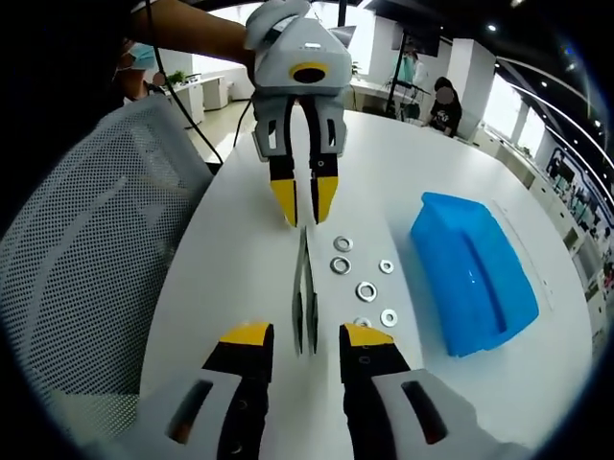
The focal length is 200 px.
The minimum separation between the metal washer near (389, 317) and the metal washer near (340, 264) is 4.7 cm.
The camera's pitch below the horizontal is 47°.
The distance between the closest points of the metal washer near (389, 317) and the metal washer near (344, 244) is 6.7 cm.
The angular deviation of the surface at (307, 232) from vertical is 90°.
